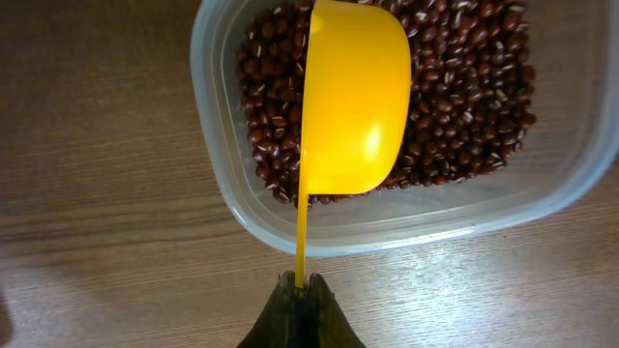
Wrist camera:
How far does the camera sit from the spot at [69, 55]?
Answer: Around 17.3 cm.
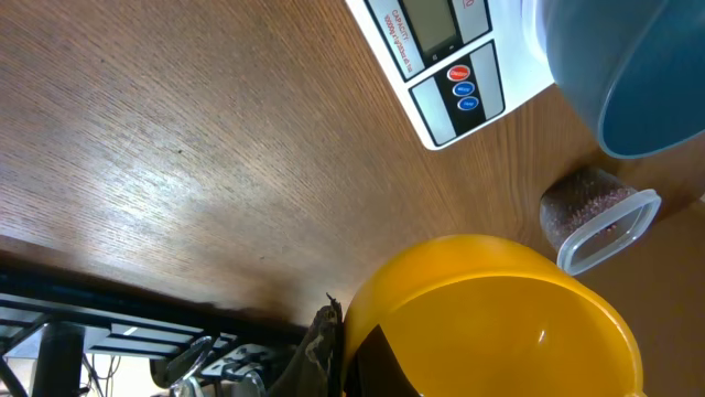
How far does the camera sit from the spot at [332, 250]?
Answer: Around 35.4 cm.
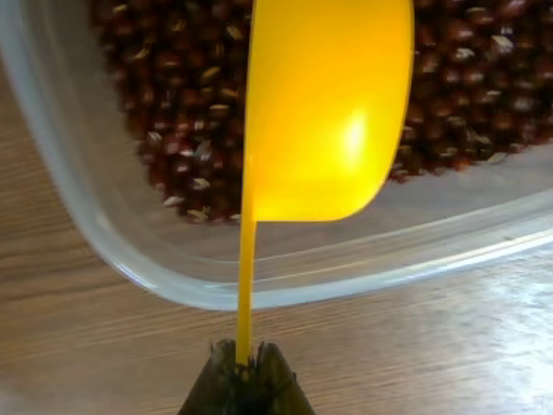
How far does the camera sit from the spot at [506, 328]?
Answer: Around 20.6 cm.
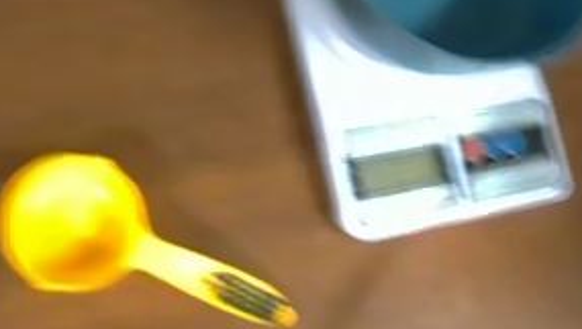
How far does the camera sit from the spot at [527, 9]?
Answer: Around 40.6 cm.
